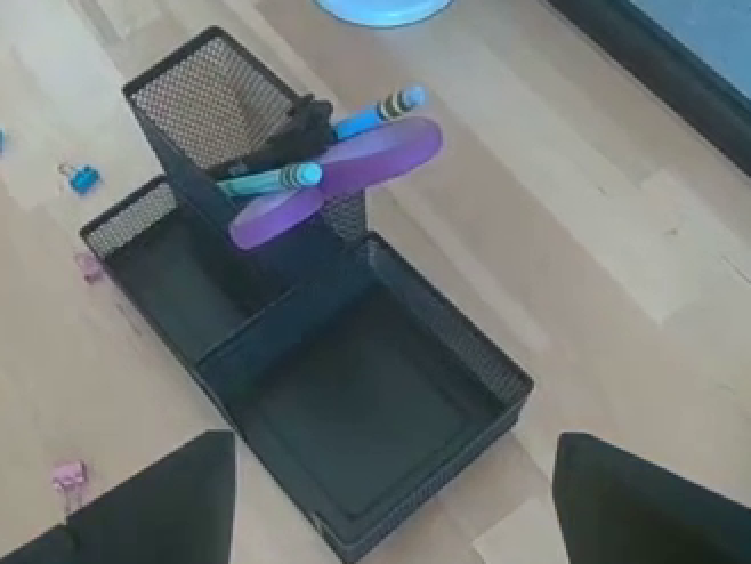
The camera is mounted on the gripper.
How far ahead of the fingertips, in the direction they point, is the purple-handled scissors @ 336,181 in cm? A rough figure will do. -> 16
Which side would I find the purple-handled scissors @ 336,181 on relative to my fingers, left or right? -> left
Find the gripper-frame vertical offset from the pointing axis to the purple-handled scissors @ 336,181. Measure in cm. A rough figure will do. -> up: 2
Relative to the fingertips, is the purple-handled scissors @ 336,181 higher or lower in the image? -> higher
